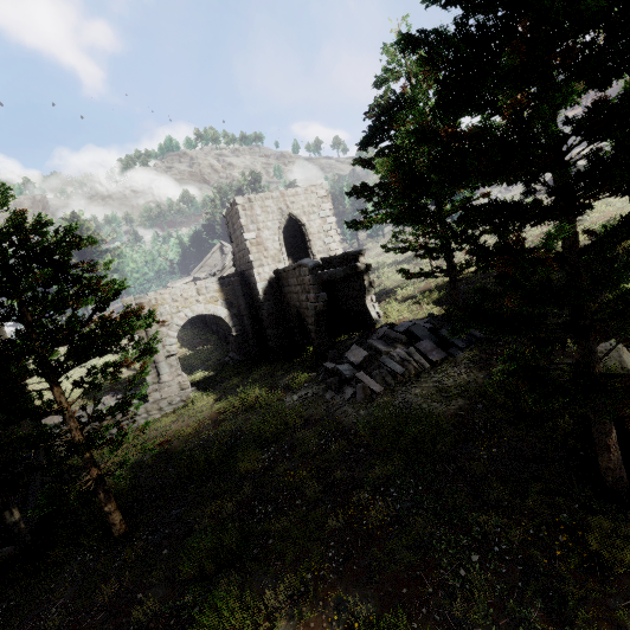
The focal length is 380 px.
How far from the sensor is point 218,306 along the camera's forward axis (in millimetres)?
23858

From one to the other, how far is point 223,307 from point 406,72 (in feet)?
53.8

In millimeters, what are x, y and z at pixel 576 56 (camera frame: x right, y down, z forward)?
(3217, -3193, 4544)

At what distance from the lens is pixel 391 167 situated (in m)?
6.68

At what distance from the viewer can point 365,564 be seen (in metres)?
6.57

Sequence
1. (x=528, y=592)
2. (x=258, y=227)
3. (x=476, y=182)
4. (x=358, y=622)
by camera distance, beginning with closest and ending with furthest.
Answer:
(x=476, y=182)
(x=528, y=592)
(x=358, y=622)
(x=258, y=227)

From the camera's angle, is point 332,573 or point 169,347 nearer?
point 332,573

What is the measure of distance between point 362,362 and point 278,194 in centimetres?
1273

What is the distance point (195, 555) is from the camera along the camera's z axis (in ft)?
27.0

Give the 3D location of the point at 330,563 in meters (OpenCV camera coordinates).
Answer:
(0.29, 4.44, 6.90)

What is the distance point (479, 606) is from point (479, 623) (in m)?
0.19

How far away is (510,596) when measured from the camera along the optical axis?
5.45m

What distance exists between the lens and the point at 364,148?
1443 cm

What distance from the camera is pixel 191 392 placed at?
2070 cm

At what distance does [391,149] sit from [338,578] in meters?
14.8

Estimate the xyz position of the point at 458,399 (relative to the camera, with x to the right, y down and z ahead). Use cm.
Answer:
(405, 236, 1064)

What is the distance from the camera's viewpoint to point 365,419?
10.4 m

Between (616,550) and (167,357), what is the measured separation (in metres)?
21.7

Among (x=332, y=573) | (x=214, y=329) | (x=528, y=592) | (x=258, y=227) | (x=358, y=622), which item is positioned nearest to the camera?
(x=528, y=592)

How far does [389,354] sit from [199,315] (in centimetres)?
3240

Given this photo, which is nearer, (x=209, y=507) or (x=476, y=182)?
(x=476, y=182)

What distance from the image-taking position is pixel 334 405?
13263 millimetres

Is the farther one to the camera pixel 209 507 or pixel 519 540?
pixel 209 507
